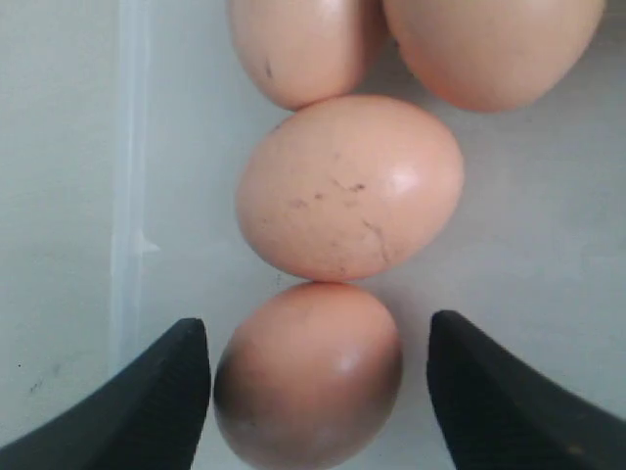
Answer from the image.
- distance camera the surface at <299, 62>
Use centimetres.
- 10.9 cm
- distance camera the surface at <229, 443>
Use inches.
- 4.6 in
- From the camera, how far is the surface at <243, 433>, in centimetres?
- 11.0 cm
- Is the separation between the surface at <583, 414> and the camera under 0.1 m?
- yes
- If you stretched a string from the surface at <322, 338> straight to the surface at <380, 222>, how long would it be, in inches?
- 1.1 in
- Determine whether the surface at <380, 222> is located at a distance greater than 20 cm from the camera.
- no
